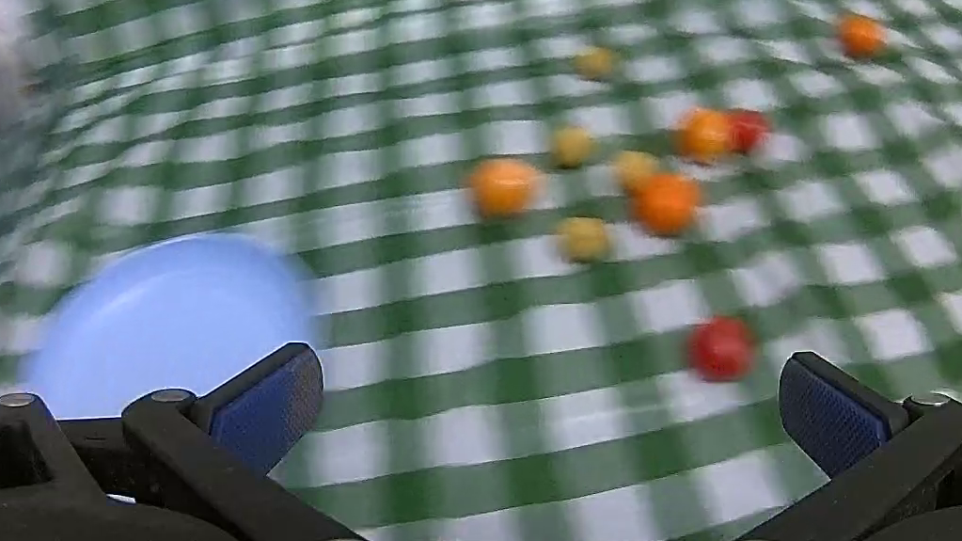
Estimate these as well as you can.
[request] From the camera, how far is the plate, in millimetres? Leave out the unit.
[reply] 376
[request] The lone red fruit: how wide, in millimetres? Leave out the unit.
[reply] 34
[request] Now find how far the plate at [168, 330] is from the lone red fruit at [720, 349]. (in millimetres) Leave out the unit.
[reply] 318
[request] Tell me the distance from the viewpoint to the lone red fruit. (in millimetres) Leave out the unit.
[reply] 335
